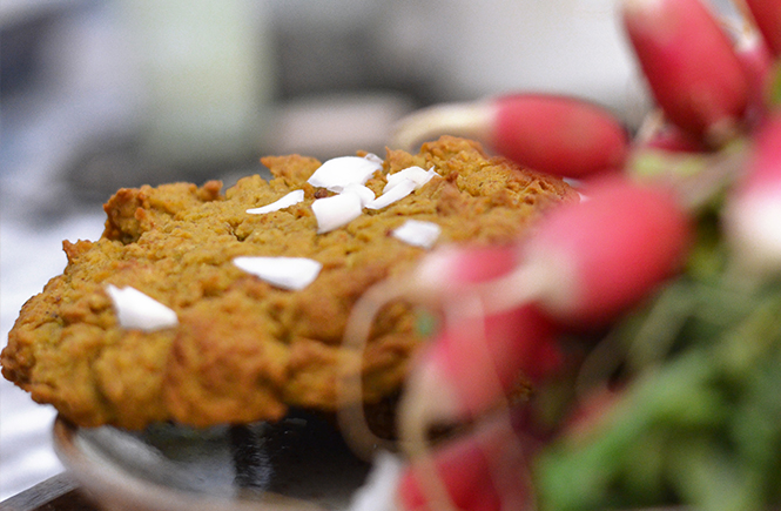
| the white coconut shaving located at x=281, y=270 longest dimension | 20mm |
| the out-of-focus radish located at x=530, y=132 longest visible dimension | 47mm |
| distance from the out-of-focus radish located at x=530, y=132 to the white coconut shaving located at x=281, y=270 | 67mm |
